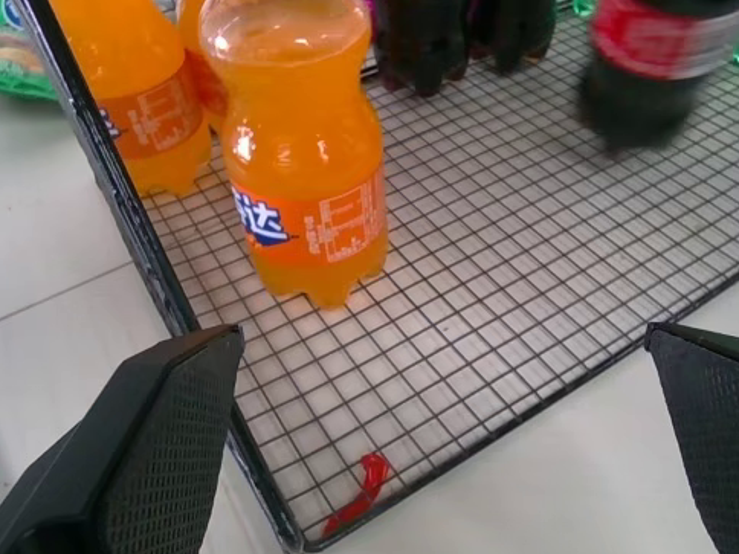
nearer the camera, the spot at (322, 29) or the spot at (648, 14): spot at (322, 29)
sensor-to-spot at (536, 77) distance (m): 0.39
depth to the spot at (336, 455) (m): 0.22
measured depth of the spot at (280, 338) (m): 0.26
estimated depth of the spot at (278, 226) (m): 0.23
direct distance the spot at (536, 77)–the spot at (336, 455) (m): 0.29
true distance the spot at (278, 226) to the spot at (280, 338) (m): 0.05
